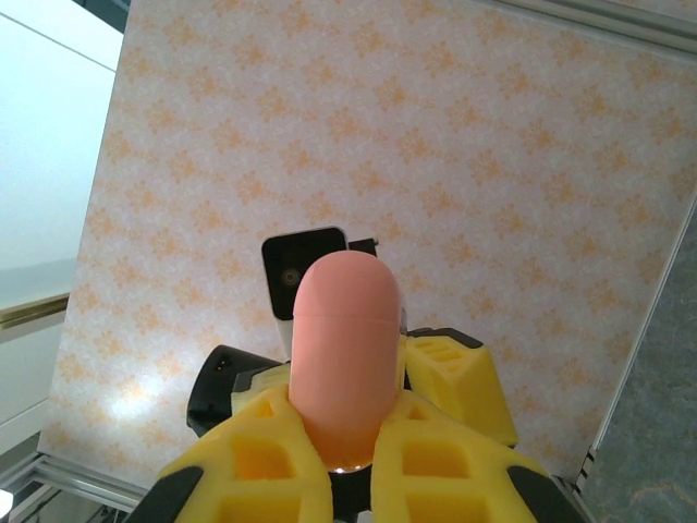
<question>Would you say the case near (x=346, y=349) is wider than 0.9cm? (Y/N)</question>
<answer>Y</answer>
